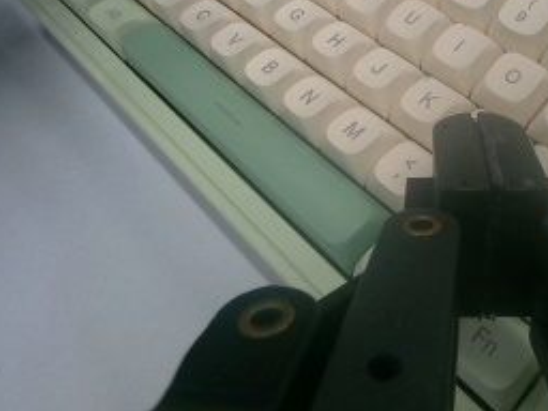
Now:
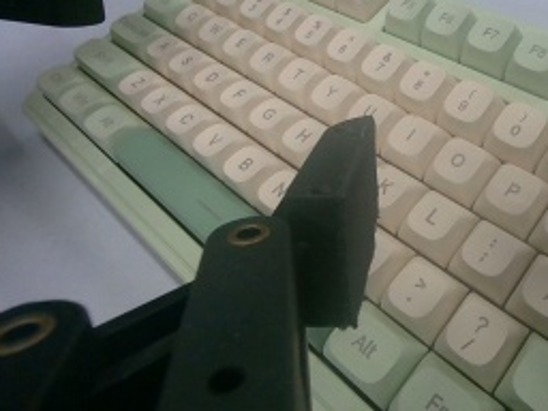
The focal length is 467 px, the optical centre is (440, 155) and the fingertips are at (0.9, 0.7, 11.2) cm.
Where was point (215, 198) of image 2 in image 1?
[234, 101]
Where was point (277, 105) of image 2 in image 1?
[305, 6]
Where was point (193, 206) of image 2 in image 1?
[211, 109]
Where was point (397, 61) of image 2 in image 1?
out of view
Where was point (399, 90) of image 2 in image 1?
out of view
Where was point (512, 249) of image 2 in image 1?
out of view
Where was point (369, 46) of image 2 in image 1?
out of view
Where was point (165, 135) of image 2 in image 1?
[177, 32]
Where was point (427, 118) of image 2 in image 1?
[477, 29]
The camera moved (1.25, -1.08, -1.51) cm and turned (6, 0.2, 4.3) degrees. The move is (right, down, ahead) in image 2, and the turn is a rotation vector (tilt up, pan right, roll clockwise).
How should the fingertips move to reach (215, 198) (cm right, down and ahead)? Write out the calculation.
Match in image 1: (234, 101)
Lens distortion: small
With the camera's turn undone = (234, 101) rotated by (-6, -0.2, -4.3) degrees = (231, 166)
Shift in y = 166 - 198 = -32 px
Pixels from centre = 166 - 155 = 11 px
Depth = (focal length * move down - pixels from centre * move ahead) / shift = (467 * (-1.08) - 11 * (-1.51)) / (-32) = (-504.36 - (-16.61)) / (-32) = -487.75 / (-32) = 15.2 cm
Right of the camera = (x - centre x) * depth / focal length = (215 - 440) * 15.2 / 467 = -7.3 cm
Down from the camera = (y - centre y) * depth / focal length = (198 - 155) * 15.2 / 467 = 1.4 cm
From the fingertips = (right, down, depth) - fingertips = (-7.3, 1.4, 15.2) - (0.9, 0.7, 11.2) = (-8.2, 0.7, 4.0) cm
Would closing now pinch that exact spot? no
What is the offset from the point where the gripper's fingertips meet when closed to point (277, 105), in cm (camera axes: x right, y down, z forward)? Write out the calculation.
Match in image 1: (305, 6)
Lens distortion: small
With the camera's turn undone = (305, 6) rotated by (-6, -0.2, -4.3) degrees = (298, 68)
Shift in y = 68 - 105 = -37 px
Pixels from centre = 68 - 155 = -87 px
Depth = (focal length * move down - pixels from centre * move ahead) / shift = (467 * (-1.08) - (-87) * (-1.51)) / (-37) = (-504.36 - 131.37) / (-37) = -635.73 / (-37) = 17.2 cm
Right of the camera = (x - centre x) * depth / focal length = (277 - 440) * 17.2 / 467 = -6.0 cm
Down from the camera = (y - centre y) * depth / focal length = (105 - 155) * 17.2 / 467 = -1.8 cm
From the fingertips = (right, down, depth) - fingertips = (-6.0, -1.8, 17.2) - (0.9, 0.7, 11.2) = (-6.9, -2.5, 6.0) cm
Would closing now pinch that exact spot? no
